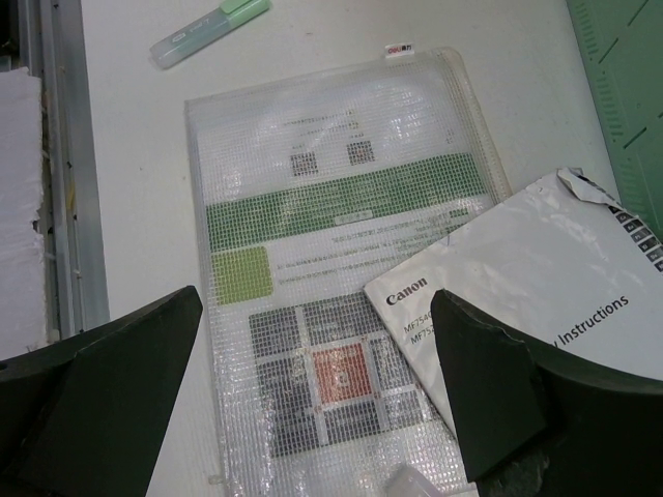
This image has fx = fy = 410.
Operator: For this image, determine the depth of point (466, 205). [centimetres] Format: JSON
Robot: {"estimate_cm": 29.9}
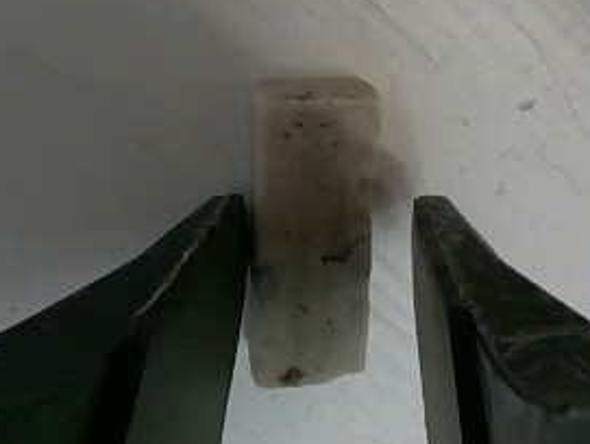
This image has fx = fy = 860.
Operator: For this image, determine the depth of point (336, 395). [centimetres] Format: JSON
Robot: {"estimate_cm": 17.1}
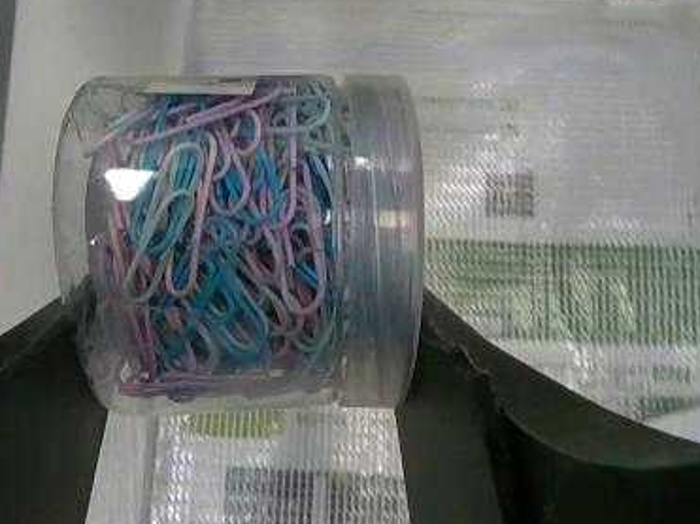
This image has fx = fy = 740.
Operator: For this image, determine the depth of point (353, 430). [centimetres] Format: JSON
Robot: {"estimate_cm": 27.9}
